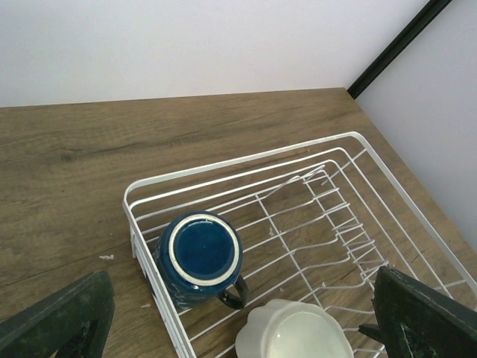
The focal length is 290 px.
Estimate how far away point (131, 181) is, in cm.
39.6
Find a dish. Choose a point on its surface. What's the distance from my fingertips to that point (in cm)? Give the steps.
Where the fingertips would meet: at (243, 287), depth ≈ 9.5 cm
Dish: at (294, 333), depth ≈ 31.3 cm
Ahead = object depth − fingertip depth = 31.3 − 9.5 = 21.8 cm
Right of the fingertips ≈ 5.6 cm
Down from the fingertips ≈ 12.9 cm
Straight-line distance = √(ahead² + right² + down²) = √(21.8² + 5.6² + 12.9²) = 25.9 cm
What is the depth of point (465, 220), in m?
0.716
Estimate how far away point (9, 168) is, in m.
0.339
